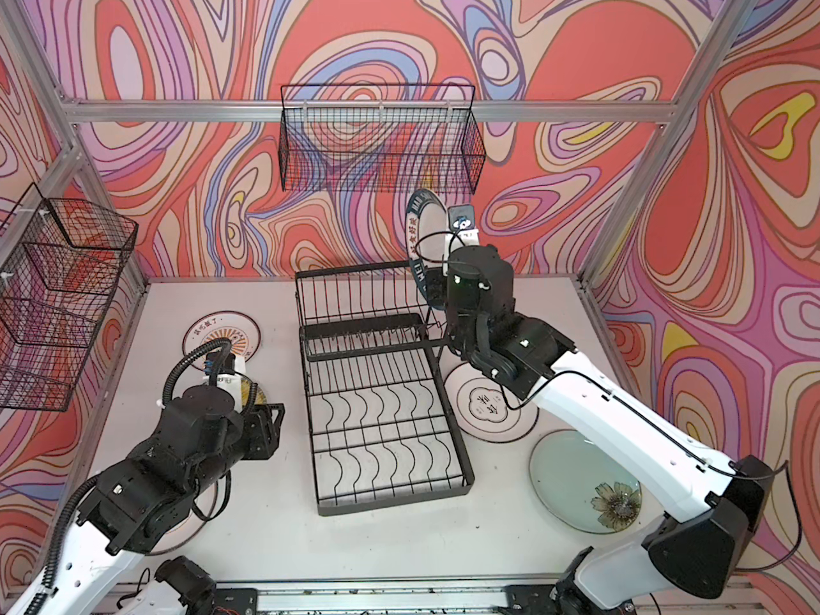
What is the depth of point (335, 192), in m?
1.09
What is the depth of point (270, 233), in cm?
116.7
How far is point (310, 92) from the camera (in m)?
0.91
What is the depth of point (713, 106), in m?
0.85
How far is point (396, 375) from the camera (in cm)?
101.3
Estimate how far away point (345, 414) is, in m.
0.96
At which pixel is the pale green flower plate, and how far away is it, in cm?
(591, 494), 86.0 cm
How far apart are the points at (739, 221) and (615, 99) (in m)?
0.33
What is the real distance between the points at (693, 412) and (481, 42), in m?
0.80
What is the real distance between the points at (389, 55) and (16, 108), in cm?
66.2
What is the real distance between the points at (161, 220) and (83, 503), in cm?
81.1
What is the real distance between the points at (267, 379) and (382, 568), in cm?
45.4
